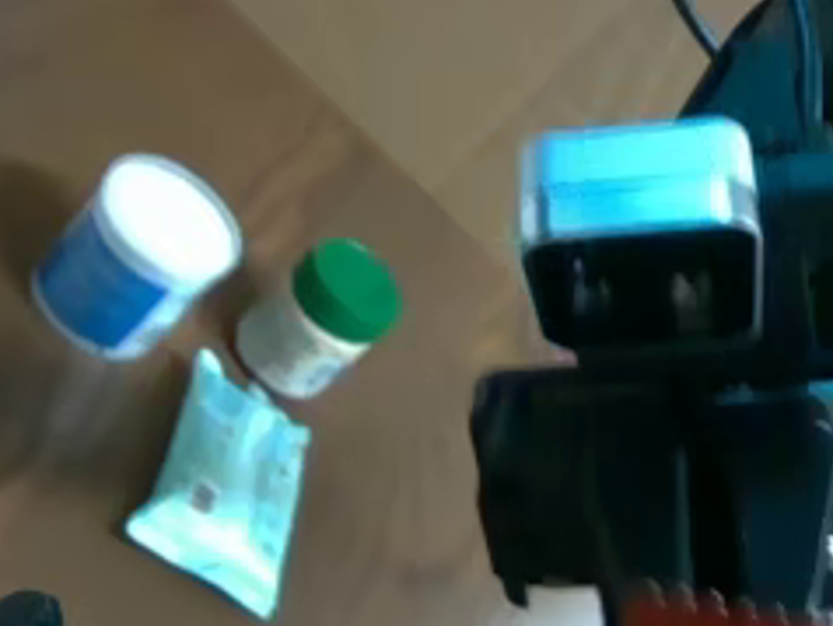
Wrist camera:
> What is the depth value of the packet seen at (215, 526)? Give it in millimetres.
About 565 mm.
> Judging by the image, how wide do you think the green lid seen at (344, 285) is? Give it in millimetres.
About 64 mm.
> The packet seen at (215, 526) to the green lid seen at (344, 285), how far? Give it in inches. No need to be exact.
About 6 in.
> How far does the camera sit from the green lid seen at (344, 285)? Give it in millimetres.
About 667 mm.
